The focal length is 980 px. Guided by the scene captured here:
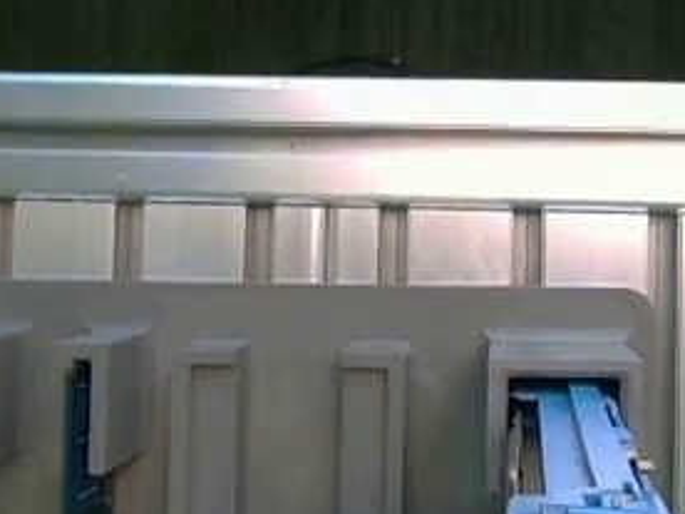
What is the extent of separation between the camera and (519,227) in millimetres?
285

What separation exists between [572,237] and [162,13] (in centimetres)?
94.2

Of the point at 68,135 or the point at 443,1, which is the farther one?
the point at 443,1

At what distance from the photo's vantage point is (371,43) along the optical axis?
1.097 m

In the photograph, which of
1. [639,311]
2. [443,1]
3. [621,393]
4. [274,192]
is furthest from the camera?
[443,1]

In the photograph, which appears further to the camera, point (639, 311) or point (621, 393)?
point (639, 311)

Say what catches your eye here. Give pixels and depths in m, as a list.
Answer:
- disk (586, 485): 0.165 m

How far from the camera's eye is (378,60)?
1.096 m

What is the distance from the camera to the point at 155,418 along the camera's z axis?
0.970 ft

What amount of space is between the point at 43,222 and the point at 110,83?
1.80 inches

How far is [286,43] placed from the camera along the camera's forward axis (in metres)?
1.115

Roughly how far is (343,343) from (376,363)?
0.013 m

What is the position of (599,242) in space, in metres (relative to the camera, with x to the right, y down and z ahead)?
(0.075, -0.004, 0.280)

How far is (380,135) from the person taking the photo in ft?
0.953

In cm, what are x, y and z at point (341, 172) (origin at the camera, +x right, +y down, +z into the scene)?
(0.0, -2.5, 29.2)

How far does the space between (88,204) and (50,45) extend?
0.927 m

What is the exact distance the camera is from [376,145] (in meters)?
0.291

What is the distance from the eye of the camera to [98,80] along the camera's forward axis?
303mm
